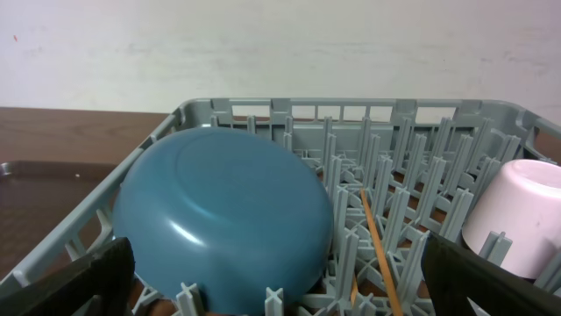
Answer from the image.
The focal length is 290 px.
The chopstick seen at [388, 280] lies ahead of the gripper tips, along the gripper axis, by 11.3 cm.
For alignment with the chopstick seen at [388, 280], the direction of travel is right.
